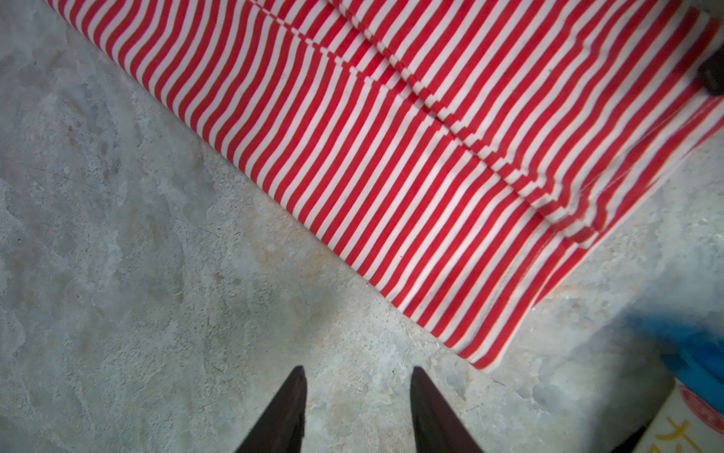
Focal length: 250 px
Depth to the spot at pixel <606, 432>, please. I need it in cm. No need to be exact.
16 cm
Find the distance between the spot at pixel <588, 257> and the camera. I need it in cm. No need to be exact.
15 cm
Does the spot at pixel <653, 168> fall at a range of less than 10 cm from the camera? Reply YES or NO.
NO
